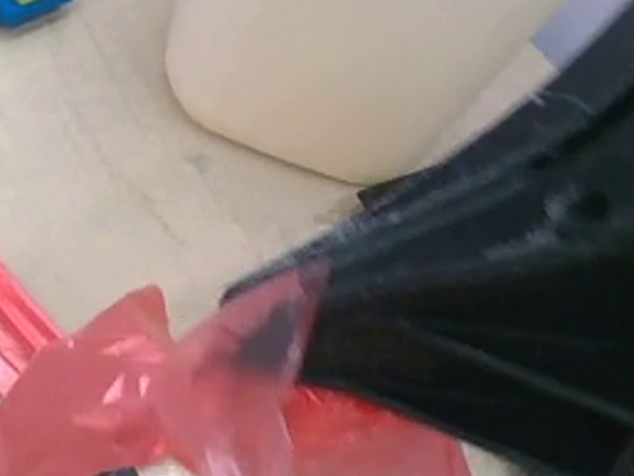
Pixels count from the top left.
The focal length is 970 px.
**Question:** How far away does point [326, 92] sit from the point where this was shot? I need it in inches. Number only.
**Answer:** 22.4

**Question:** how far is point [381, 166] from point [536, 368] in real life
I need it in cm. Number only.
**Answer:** 46.7

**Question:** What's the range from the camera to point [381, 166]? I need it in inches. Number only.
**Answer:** 24.7

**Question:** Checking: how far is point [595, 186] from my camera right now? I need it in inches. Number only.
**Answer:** 5.5

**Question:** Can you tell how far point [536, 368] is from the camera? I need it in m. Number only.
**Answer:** 0.167

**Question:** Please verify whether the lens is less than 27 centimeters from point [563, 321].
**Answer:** Yes.

